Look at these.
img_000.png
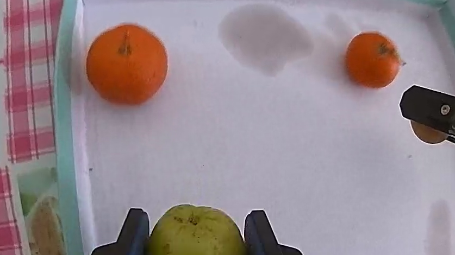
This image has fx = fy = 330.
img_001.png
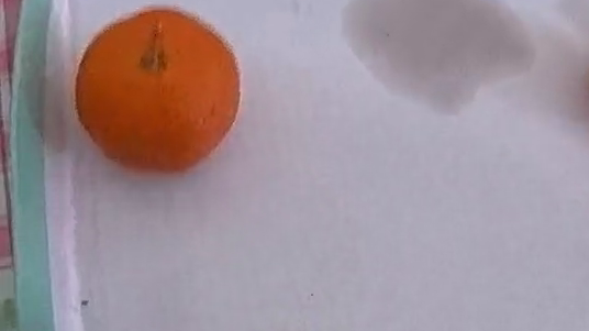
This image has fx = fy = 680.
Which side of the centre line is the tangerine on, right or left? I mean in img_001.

left

